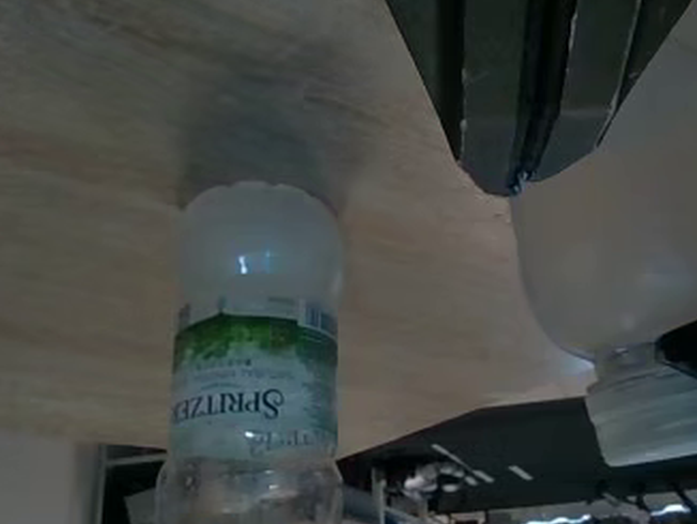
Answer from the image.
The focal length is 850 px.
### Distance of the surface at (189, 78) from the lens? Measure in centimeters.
~25.3 centimeters

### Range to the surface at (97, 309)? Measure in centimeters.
~42.7 centimeters

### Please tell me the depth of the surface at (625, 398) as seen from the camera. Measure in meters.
~0.187 meters

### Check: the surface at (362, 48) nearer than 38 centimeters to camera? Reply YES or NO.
YES

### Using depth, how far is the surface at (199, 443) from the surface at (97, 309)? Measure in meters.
~0.156 meters

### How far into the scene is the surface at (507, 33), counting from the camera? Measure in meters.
~0.075 meters

